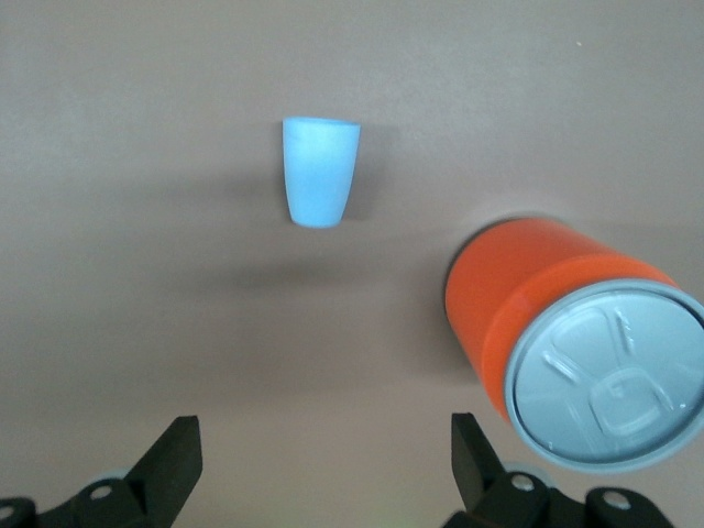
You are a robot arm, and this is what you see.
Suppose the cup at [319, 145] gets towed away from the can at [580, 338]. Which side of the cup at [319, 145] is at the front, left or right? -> left
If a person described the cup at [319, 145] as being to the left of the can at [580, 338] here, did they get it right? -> yes
